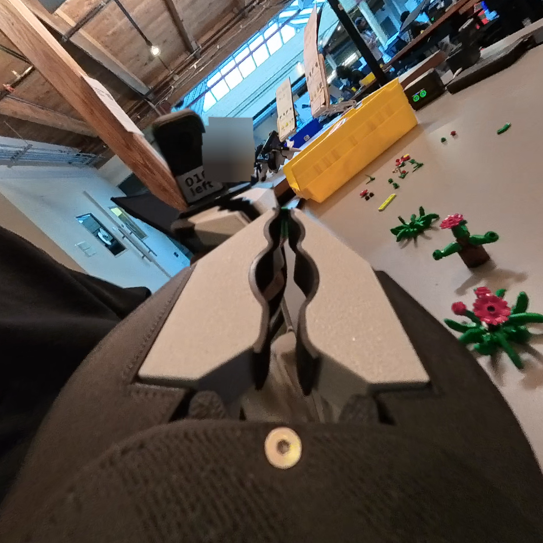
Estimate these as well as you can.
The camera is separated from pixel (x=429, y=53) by 282.0 cm.
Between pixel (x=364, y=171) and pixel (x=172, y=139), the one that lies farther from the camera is pixel (x=364, y=171).
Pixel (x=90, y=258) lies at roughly 428.2 cm from the camera.
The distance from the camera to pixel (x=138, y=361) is 7.1 cm.
